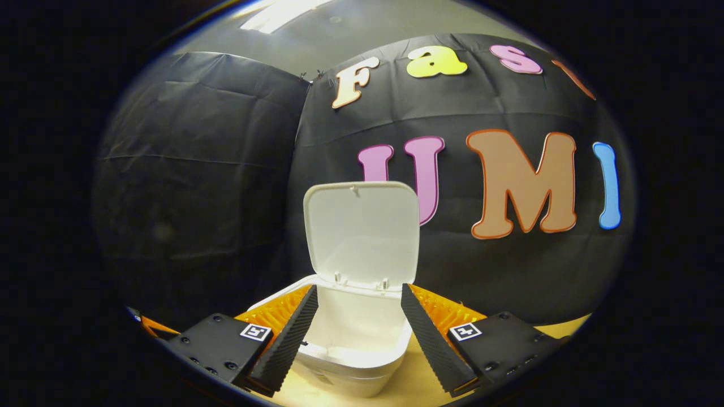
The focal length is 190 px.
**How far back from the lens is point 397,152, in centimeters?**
53.0 cm.

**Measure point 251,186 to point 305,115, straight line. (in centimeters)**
56.6 cm.

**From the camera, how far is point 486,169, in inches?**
14.3 in.

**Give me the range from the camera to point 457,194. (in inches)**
16.9 in.

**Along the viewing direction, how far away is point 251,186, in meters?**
0.691 m.

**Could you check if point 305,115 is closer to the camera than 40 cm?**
No.

